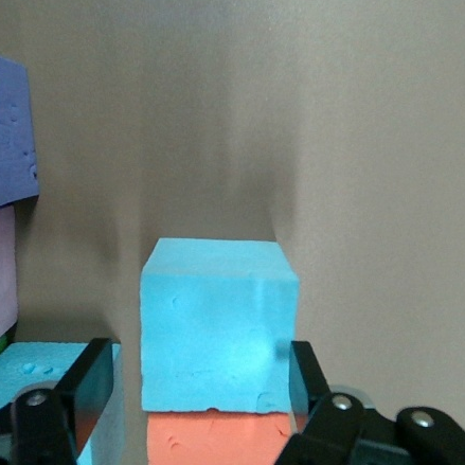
Suppose the light blue matte foam cube at (38, 364) and the light blue block at (219, 300) swapped positions. From the camera's view, which side of the light blue matte foam cube at (38, 364) would the light blue block at (219, 300) sit on, left or right? -> Left.
If I put my fingers on the right side of the light blue matte foam cube at (38, 364), from the camera's view, are they between the light blue matte foam cube at (38, 364) and the light blue block at (219, 300)? -> Yes.
Which of the orange block at (213, 437) or the light blue block at (219, 300) leaves more empty space between itself and the top of the image? -> The orange block.
